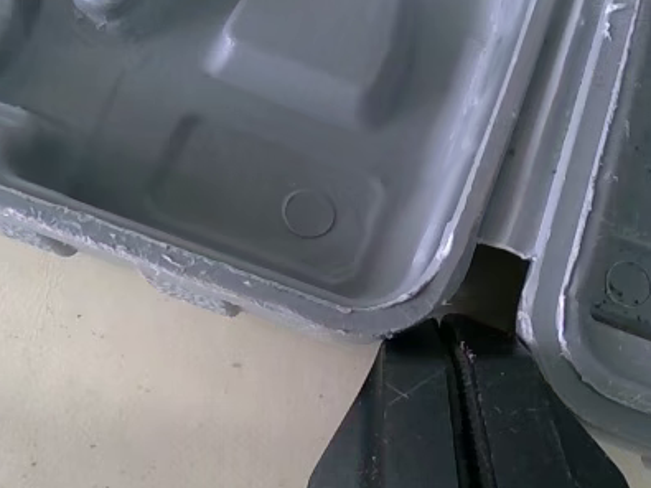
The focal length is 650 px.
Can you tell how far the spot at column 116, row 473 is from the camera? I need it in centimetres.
9.7 cm
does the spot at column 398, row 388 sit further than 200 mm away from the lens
No
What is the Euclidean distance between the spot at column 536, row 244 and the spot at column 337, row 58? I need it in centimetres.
4.7 cm
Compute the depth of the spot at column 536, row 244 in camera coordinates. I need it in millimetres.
86 mm
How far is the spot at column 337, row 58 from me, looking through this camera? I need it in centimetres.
11.0 cm
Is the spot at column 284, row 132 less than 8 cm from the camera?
No
